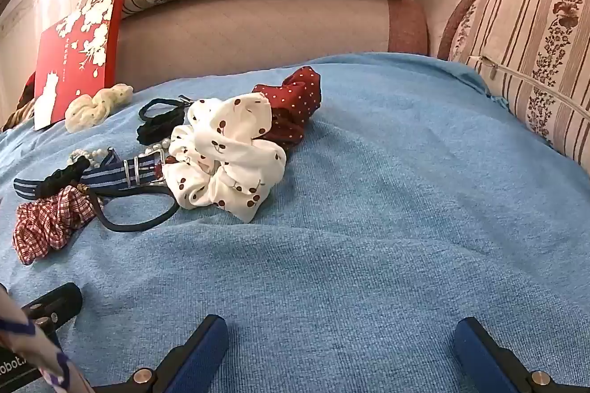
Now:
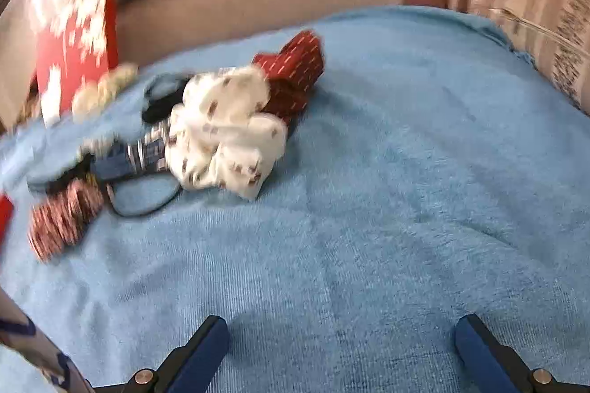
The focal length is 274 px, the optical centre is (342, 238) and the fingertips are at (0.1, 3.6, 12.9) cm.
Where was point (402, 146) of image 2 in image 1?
[392, 177]
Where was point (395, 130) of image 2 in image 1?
[385, 163]
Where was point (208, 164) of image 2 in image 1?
[206, 184]
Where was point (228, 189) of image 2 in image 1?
[226, 208]
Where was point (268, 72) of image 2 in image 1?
[270, 101]
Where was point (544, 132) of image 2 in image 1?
[520, 168]
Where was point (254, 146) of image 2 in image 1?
[257, 167]
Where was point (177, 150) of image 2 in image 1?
[176, 167]
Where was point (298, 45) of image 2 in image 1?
[299, 79]
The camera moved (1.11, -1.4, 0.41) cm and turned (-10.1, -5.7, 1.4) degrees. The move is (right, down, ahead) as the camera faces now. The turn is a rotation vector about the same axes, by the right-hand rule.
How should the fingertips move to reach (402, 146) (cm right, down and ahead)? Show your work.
Match in image 1: (392, 177)
Lens distortion: too large to triangulate
Depth ~ 15.3 cm
Right of the camera ~ 3.6 cm
Down from the camera ~ -5.4 cm
From the fingertips = (right, down, depth) - fingertips = (3.6, -5.4, 15.3) - (0.1, 3.6, 12.9) = (3.5, -9.0, 2.4) cm
Between the fingers? no
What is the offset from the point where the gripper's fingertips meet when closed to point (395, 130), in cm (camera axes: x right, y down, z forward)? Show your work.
Match in image 1: (385, 163)
Lens distortion: too large to triangulate
Depth ~ 15.4 cm
Right of the camera ~ 3.2 cm
Down from the camera ~ -6.5 cm
From the fingertips = (right, down, depth) - fingertips = (3.2, -6.5, 15.4) - (0.1, 3.6, 12.9) = (3.1, -10.1, 2.5) cm
Between the fingers? no
